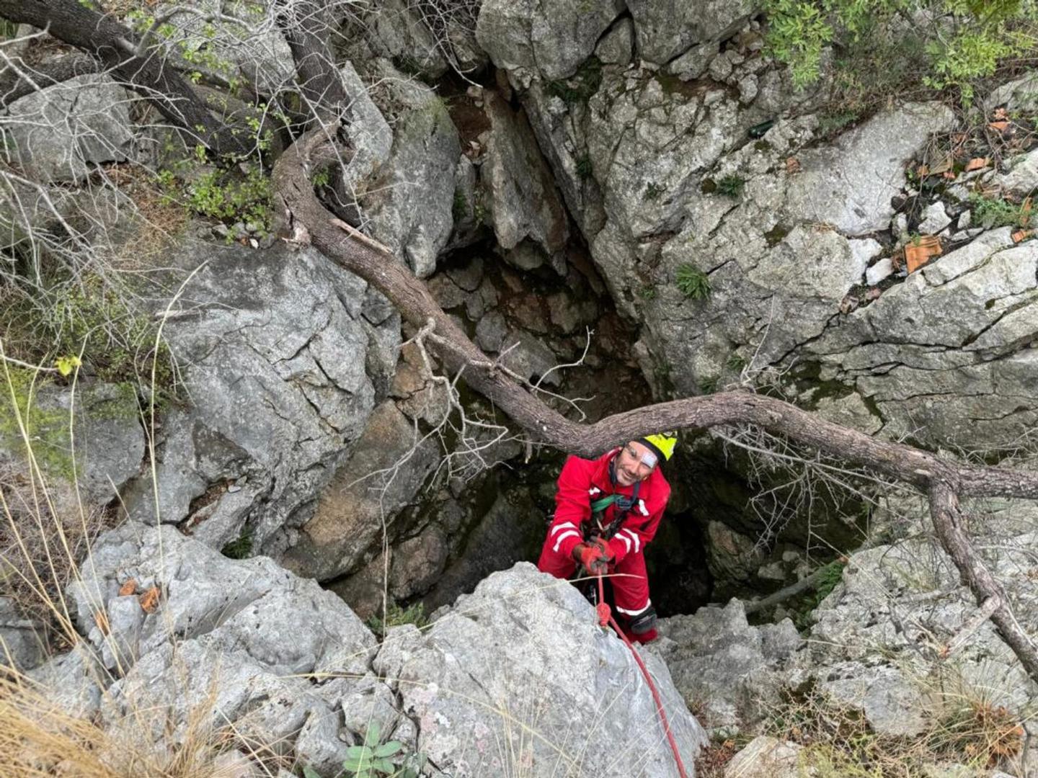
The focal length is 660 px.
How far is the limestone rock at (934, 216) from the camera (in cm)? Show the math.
Edge pixels: (918, 232), (949, 216)
Real span ~ 28.0 cm
Span in pixels = sqrt((949 - 918)**2 + (232 - 216)**2) = 35 px
Distance from the camera = focal length * real span / span in pixels = 660 * 28.0 / 35 = 528.0 cm
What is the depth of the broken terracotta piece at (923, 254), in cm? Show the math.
Edge pixels: (905, 263), (940, 240)
Real span ~ 33.3 cm
Span in pixels = sqrt((940 - 905)**2 + (263 - 240)**2) = 42 px
Distance from the camera = focal length * real span / span in pixels = 660 * 33.3 / 42 = 523.3 cm
